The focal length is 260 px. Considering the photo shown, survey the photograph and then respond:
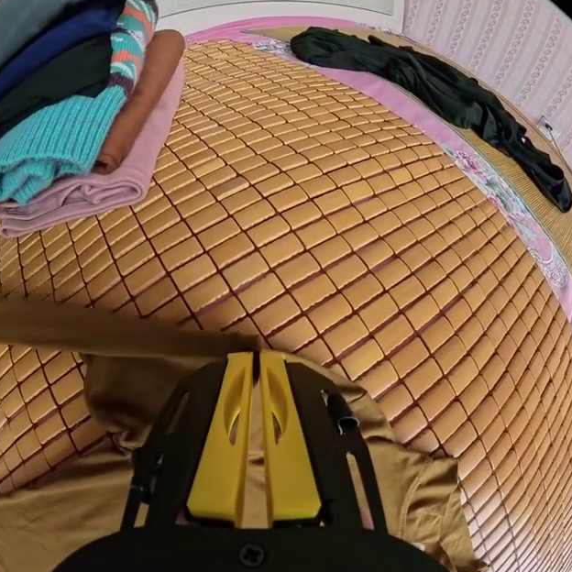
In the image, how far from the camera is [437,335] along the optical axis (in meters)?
0.31

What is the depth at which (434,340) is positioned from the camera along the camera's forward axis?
0.995 feet

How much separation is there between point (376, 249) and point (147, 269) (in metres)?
0.31

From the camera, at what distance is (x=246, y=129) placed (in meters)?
0.45

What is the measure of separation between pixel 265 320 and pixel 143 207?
0.841 feet

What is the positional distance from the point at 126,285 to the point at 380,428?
14.01 inches

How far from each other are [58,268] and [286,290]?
0.35m

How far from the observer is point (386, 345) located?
29.6cm

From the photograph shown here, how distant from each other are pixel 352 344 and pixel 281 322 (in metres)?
0.09

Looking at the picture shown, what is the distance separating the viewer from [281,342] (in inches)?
11.15

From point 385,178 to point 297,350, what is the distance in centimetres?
33.2

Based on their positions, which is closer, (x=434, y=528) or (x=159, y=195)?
(x=434, y=528)

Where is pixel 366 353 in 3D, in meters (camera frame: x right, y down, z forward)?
(0.096, 0.075, 0.290)

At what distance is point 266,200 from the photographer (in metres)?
0.36

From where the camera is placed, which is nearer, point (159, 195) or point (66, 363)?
point (66, 363)

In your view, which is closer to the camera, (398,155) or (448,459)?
(448,459)

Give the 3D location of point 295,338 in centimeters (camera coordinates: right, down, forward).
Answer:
(1.1, 5.9, 28.7)

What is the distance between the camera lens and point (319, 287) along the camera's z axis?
31.8 centimetres

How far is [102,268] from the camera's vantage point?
0.989 feet

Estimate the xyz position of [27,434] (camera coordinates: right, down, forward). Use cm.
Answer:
(-34.9, 17.6, 18.8)

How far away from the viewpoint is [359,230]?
14.32 inches
